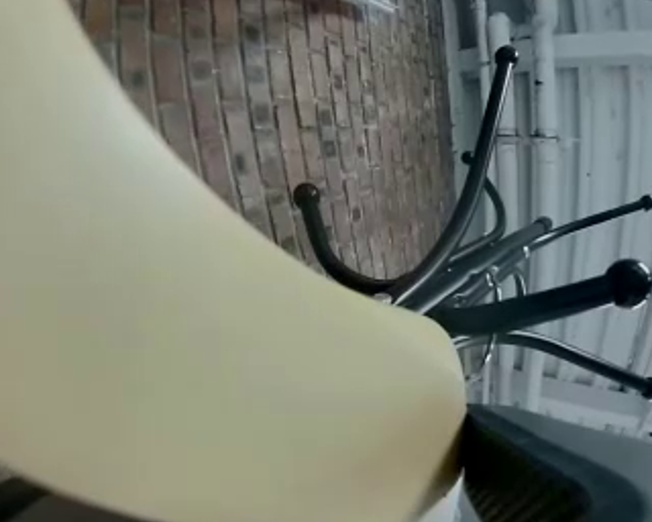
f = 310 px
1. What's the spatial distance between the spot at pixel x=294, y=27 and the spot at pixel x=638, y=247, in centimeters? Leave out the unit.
171.7
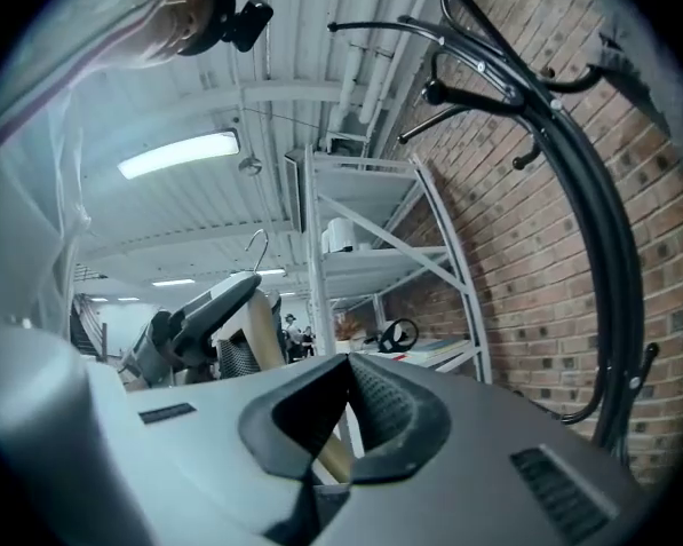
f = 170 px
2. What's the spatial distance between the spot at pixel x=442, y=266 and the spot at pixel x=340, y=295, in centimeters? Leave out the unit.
82.1
